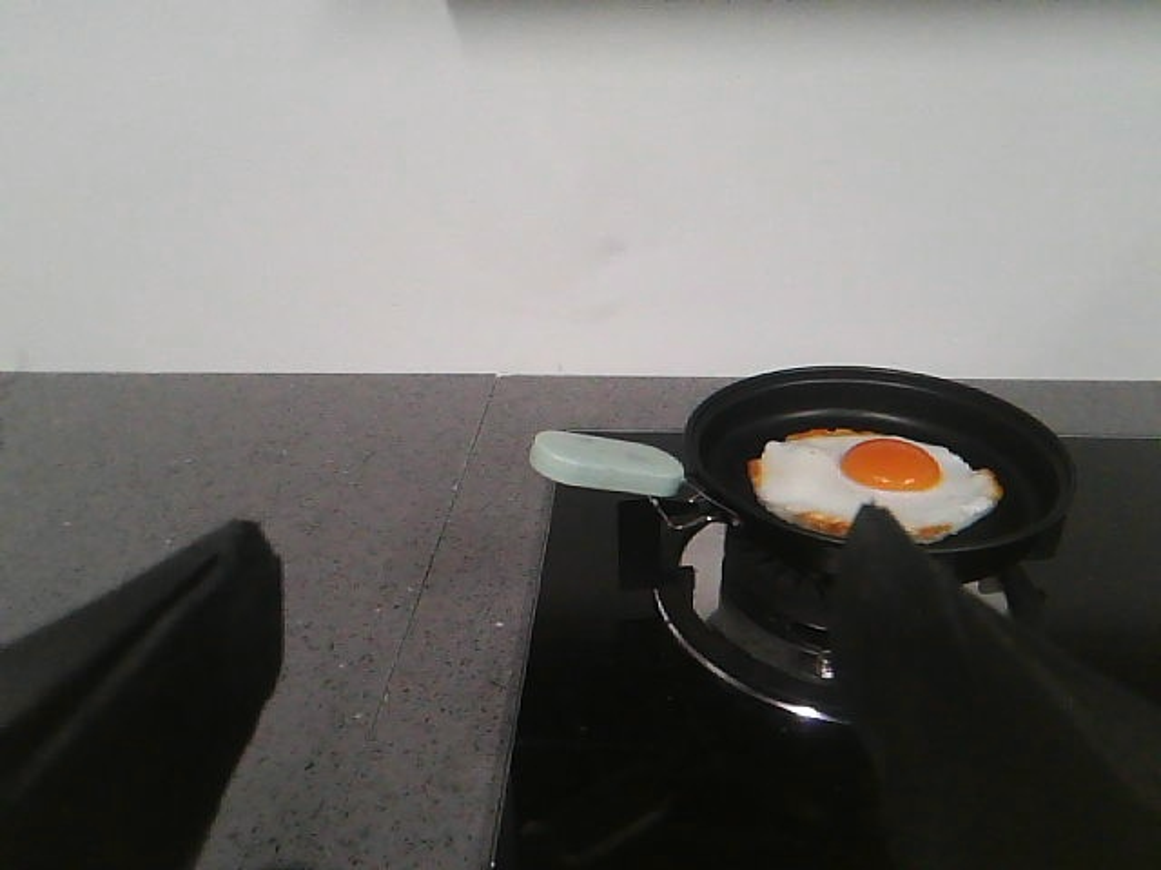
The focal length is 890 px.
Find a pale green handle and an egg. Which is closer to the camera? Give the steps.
Pale green handle: pixel (570, 457), depth ~ 34.1 cm
Egg: pixel (811, 479), depth ~ 40.0 cm
Comparison: 34.1 < 40.0
Closer: pale green handle
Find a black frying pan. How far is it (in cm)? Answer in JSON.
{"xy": [998, 435], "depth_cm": 42.3}
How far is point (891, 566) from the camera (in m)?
0.10
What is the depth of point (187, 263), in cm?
66.5
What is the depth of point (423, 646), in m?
0.42
